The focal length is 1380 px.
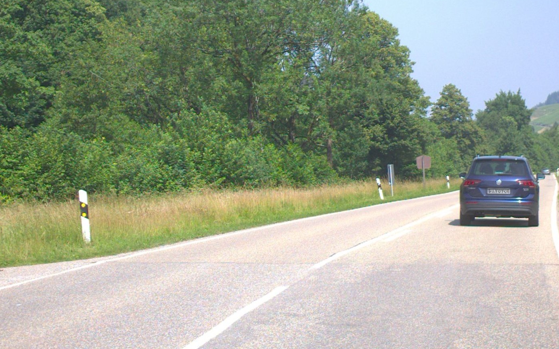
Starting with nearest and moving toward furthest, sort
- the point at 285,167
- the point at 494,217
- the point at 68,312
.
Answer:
the point at 68,312 < the point at 494,217 < the point at 285,167

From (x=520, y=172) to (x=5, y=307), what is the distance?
57.8ft

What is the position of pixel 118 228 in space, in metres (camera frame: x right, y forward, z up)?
(-2.96, 25.42, -1.00)

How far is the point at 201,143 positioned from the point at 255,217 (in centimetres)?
3854

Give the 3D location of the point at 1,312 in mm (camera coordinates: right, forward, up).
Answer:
(-2960, 14723, -1459)

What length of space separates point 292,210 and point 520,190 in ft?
38.1

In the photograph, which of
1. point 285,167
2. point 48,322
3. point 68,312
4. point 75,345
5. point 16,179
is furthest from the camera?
point 285,167

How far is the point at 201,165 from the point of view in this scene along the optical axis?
7131 cm

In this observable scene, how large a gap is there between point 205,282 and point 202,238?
32.0 feet

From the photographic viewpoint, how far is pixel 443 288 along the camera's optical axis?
17.0 metres

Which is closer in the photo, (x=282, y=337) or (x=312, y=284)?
(x=282, y=337)

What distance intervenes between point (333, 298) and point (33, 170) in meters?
44.8

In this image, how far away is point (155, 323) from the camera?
13605 millimetres

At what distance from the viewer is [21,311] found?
14.8m

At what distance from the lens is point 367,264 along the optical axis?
20761mm

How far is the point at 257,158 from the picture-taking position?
245 feet

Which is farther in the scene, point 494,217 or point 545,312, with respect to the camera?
point 494,217

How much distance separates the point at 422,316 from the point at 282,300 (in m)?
2.10

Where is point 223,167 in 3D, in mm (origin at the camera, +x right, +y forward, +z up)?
(-3001, 74125, 395)

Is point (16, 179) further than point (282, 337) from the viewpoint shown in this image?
Yes

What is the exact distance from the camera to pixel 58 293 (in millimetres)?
16709

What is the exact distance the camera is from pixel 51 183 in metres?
59.5

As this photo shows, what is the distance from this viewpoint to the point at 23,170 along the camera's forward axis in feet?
194
